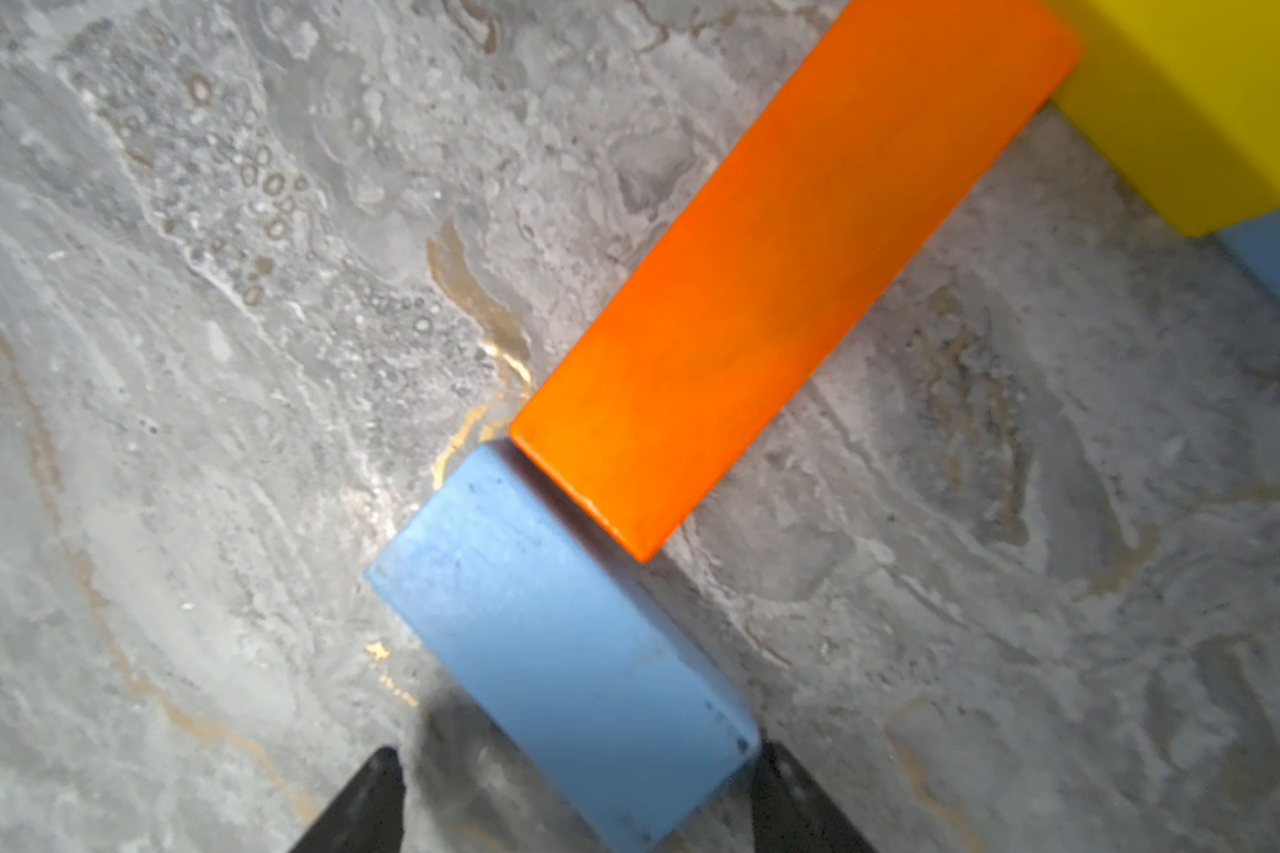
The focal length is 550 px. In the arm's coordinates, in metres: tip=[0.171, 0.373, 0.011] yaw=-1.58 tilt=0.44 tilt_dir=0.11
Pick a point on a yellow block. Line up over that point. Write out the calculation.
Yellow block: at (1225, 90)
Going straight down, the gripper lands at: (588, 782)
Error right in the image ≈ 0.083 m
Error up in the image ≈ 0.098 m
Image right, in the arm's axes = (cos(yaw), sin(yaw)) = (cos(-1.58), sin(-1.58)) = (-0.009, -1.000)
Image up, in the arm's axes = (-sin(yaw), cos(yaw)) = (1.000, -0.009)
Move = error right · image right + error up · image up = 0.083 · (-0.009, -1.000) + 0.098 · (1.000, -0.009) = (0.097, -0.084) m
Target = tip + move = (0.171, 0.373) + (0.097, -0.084) = (0.268, 0.289) m
Length of the move = √(0.097² + (-0.084)²) = 0.128 m
Already lined up (within 0.02 m)? 0.128 ≥ 0.02, so no
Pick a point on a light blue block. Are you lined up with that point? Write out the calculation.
Light blue block: at (500, 574)
Going straight down, the gripper lands at: (588, 782)
Error right in the image ≈ -0.013 m
Error up in the image ≈ 0.036 m
Image right, in the arm's axes = (cos(yaw), sin(yaw)) = (cos(-1.58), sin(-1.58)) = (-0.009, -1.000)
Image up, in the arm's axes = (-sin(yaw), cos(yaw)) = (1.000, -0.009)
Move = error right · image right + error up · image up = -0.013 · (-0.009, -1.000) + 0.036 · (1.000, -0.009) = (0.036, 0.013) m
Target = tip + move = (0.171, 0.373) + (0.036, 0.013) = (0.207, 0.386) m
Length of the move = √(0.036² + 0.013²) = 0.038 m
Lined up (within 0.02 m)? 0.038 ≥ 0.02, so no
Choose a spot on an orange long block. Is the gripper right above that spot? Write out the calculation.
Orange long block: at (930, 69)
Going straight down, the gripper lands at: (588, 782)
Error right in the image ≈ 0.046 m
Error up in the image ≈ 0.102 m
Image right, in the arm's axes = (cos(yaw), sin(yaw)) = (cos(-1.58), sin(-1.58)) = (-0.009, -1.000)
Image up, in the arm's axes = (-sin(yaw), cos(yaw)) = (1.000, -0.009)
Move = error right · image right + error up · image up = 0.046 · (-0.009, -1.000) + 0.102 · (1.000, -0.009) = (0.102, -0.047) m
Target = tip + move = (0.171, 0.373) + (0.102, -0.047) = (0.273, 0.326) m
Length of the move = √(0.102² + (-0.047)²) = 0.112 m
Lined up (within 0.02 m)? 0.112 ≥ 0.02, so no
